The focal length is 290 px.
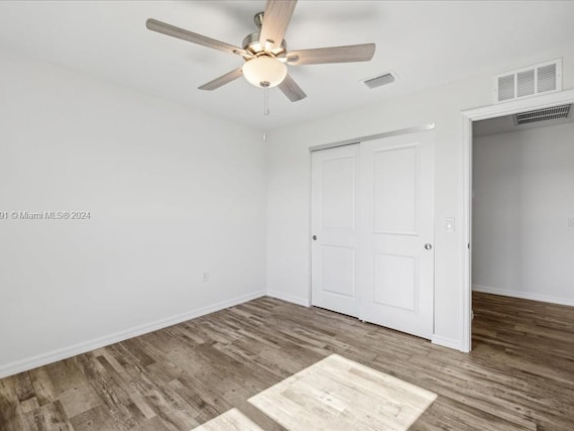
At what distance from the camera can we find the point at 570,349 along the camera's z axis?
8.86 feet

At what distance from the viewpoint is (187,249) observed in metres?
3.45

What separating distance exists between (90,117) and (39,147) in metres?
0.50

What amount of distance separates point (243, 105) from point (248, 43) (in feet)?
5.41

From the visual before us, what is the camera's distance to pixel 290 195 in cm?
417

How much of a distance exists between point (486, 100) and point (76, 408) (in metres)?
4.00

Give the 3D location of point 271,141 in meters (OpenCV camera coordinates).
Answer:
(-0.23, -1.12, 4.39)

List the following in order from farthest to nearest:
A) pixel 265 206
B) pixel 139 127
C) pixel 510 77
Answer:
pixel 265 206 → pixel 139 127 → pixel 510 77

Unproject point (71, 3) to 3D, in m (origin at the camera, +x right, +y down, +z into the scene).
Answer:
(-1.33, -1.30, 1.77)

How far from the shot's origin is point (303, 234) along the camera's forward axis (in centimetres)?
403

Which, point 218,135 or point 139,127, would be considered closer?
point 139,127

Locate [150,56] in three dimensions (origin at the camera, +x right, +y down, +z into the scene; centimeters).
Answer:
(-111, -130, 235)

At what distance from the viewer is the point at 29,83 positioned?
237cm

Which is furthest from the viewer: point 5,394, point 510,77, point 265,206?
point 265,206

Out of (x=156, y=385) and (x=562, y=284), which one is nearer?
(x=156, y=385)

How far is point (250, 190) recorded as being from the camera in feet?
13.9

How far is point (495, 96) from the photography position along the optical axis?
255 centimetres

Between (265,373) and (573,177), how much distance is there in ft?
15.6

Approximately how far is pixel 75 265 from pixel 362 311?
9.89ft

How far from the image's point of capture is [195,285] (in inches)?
139

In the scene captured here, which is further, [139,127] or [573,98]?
[139,127]

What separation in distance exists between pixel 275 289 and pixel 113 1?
3.65 meters

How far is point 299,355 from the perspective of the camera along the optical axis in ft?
8.60
